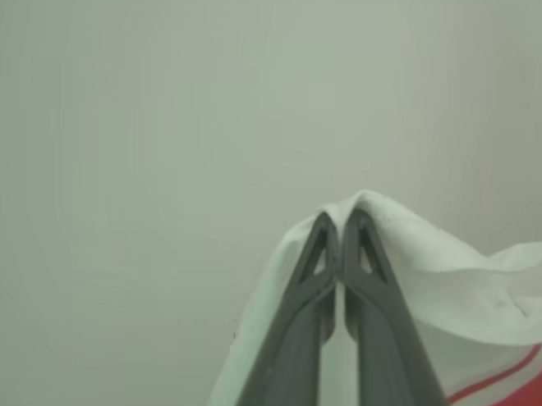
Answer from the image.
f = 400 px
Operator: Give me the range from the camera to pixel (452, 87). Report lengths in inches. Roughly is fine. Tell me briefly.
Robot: Relative to the camera, pixel (452, 87) sits at a depth of 19 inches.
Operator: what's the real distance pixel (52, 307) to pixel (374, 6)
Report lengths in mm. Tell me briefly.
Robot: In the real scene, pixel (52, 307) and pixel (374, 6) are separated by 464 millimeters, point to point.
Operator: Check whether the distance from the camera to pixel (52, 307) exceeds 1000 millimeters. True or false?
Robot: false
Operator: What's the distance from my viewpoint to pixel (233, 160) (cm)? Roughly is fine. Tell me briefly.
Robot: The range from the camera to pixel (233, 160) is 44 centimeters.
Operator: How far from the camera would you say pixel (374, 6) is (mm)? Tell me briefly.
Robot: Relative to the camera, pixel (374, 6) sits at a depth of 448 millimeters.
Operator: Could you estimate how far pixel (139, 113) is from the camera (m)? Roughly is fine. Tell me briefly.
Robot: The depth of pixel (139, 113) is 0.41 meters.
